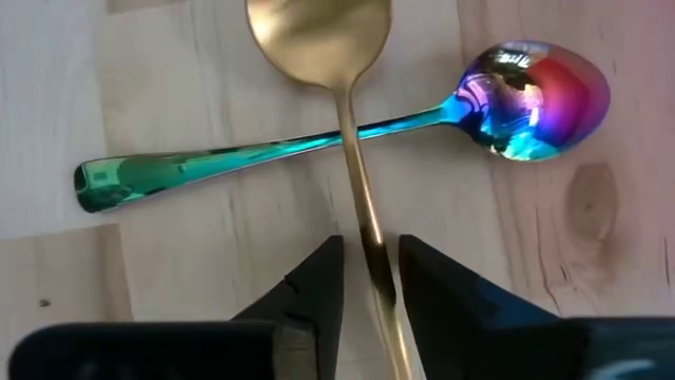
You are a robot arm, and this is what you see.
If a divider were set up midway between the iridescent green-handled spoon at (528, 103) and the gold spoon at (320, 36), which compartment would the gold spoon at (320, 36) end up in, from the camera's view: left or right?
left
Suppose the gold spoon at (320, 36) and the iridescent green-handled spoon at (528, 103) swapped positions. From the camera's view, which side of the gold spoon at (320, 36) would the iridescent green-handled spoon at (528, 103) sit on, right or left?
left
